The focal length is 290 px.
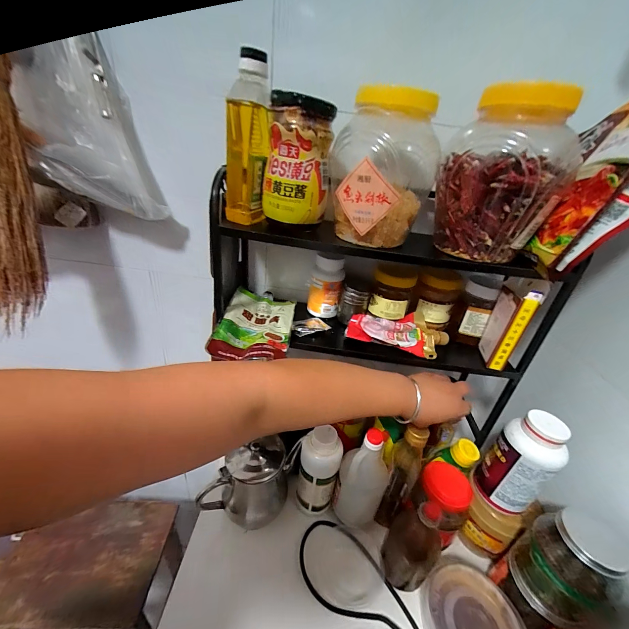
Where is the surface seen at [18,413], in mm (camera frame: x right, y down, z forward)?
(-175, 59, 170)

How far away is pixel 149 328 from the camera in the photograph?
2.179ft

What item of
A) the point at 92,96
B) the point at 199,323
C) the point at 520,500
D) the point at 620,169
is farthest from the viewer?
the point at 199,323

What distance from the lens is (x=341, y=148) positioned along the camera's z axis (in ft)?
1.181

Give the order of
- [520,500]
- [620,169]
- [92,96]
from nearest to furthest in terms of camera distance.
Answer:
[620,169]
[92,96]
[520,500]

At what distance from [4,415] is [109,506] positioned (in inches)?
35.69

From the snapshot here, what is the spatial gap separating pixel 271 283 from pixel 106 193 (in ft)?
0.975

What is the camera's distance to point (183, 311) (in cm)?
64.6

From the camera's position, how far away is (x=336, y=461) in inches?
19.47

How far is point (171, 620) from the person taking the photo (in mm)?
438

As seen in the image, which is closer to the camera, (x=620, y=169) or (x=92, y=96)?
(x=620, y=169)

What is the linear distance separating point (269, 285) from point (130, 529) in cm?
77.1

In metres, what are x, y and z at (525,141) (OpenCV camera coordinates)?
(0.252, -0.207, 0.344)

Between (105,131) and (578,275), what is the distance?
701mm

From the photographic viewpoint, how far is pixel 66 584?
0.673 meters

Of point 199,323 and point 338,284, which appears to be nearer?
point 338,284

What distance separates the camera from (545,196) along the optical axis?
0.322m

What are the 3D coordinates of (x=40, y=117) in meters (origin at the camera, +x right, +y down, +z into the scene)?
(-0.419, -0.302, 0.439)

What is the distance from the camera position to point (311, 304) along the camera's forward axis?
1.759 ft

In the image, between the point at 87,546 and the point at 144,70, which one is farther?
the point at 87,546

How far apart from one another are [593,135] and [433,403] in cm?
40.9

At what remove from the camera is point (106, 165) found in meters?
0.436

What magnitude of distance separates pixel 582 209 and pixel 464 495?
0.438 metres
